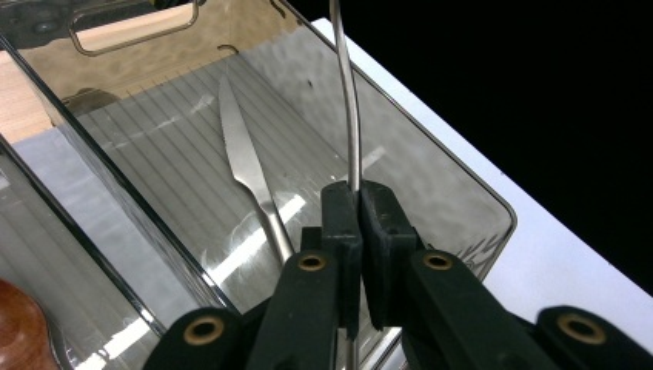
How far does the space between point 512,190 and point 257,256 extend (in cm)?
25.1

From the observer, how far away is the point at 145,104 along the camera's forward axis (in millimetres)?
245

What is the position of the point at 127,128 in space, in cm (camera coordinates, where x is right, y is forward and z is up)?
(-13.8, 23.1, 3.9)

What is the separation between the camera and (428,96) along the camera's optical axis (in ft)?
1.708

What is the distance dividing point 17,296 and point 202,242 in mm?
86

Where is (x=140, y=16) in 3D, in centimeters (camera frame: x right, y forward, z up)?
(-12.7, 22.7, 11.6)

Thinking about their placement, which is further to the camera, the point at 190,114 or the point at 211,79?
the point at 211,79

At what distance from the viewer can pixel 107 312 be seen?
17.4 centimetres

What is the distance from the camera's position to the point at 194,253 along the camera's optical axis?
0.202 metres

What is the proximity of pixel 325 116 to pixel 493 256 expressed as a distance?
158mm

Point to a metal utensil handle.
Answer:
[351,116]

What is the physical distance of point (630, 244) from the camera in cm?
44.9

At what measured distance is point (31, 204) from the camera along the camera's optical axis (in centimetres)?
18.8

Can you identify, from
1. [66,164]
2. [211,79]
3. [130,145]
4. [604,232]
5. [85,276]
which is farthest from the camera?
[604,232]

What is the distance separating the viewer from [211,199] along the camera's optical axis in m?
0.224

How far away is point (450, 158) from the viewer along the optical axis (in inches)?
8.22

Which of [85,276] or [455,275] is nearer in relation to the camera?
[455,275]

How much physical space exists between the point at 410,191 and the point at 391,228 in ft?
0.566
